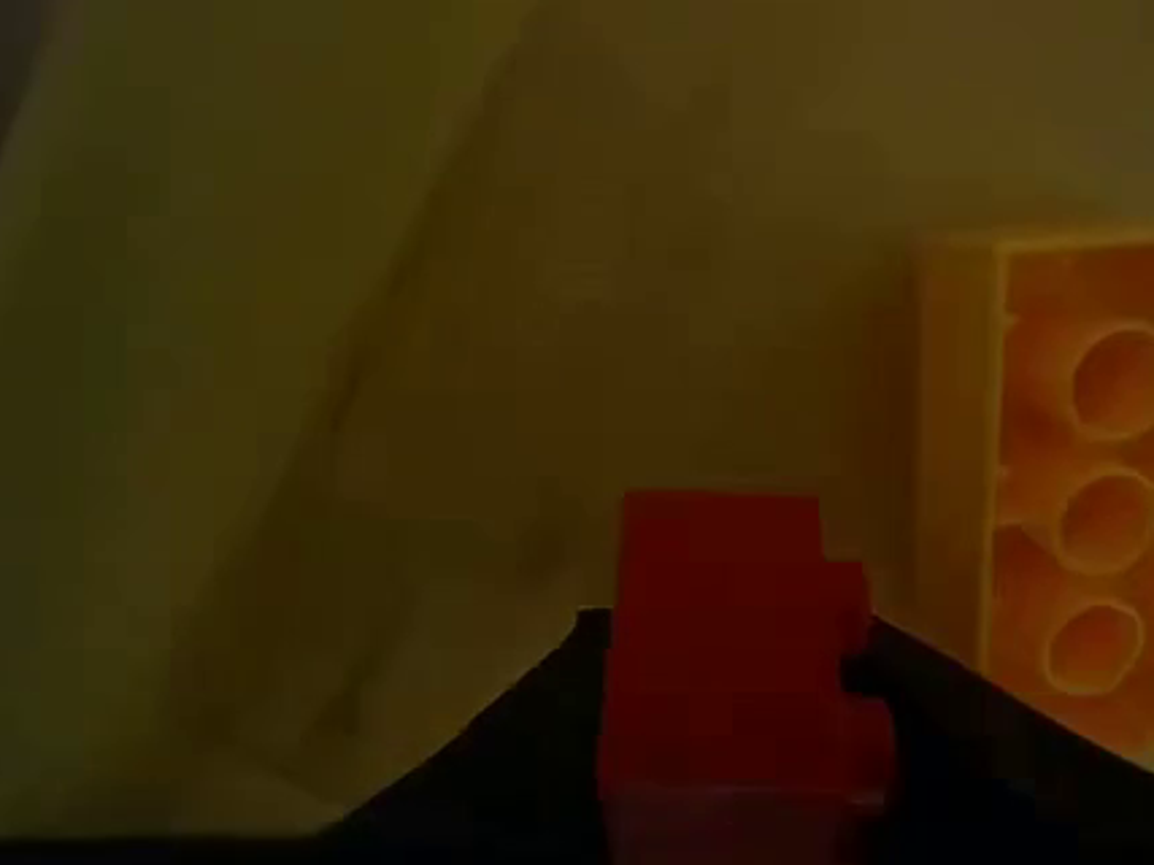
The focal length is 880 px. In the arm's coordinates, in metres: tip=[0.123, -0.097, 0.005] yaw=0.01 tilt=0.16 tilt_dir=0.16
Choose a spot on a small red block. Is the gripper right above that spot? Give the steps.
Small red block: pixel (728, 636)
Where the gripper would land: (732, 647)
Gap right in the image ≈ -0.007 m
Gap up in the image ≈ 0.015 m
Image right, in the arm's axes = (cos(yaw), sin(yaw)) = (cos(0.01), sin(0.01)) = (1.000, 0.010)
Image up, in the arm's axes = (-sin(yaw), cos(yaw)) = (-0.010, 1.000)
Move = gap right · image right + gap up · image up = -0.007 · (1.000, 0.010) + 0.015 · (-0.010, 1.000) = (-0.007, 0.015) m
New position = tip + move = (0.123, -0.097) + (-0.007, 0.015) = (0.116, -0.082) m
Length of the move = √((-0.007)² + 0.015²) = 0.017 m
Lined up (within 0.02 m)? 0.017 < 0.02, so yes
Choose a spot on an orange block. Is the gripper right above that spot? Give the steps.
Orange block: pixel (1106, 514)
Where the gripper would land: (732, 647)
Gap right in the image ≈ 0.039 m
Gap up in the image ≈ 0.020 m
Image right, in the arm's axes = (cos(yaw), sin(yaw)) = (cos(0.01), sin(0.01)) = (1.000, 0.010)
Image up, in the arm's axes = (-sin(yaw), cos(yaw)) = (-0.010, 1.000)
Move = gap right · image right + gap up · image up = 0.039 · (1.000, 0.010) + 0.020 · (-0.010, 1.000) = (0.039, 0.020) m
New position = tip + move = (0.123, -0.097) + (0.039, 0.020) = (0.162, -0.077) m
Length of the move = √(0.039² + 0.020²) = 0.044 m
Lined up (within 0.02 m)? 0.044 ≥ 0.02, so no
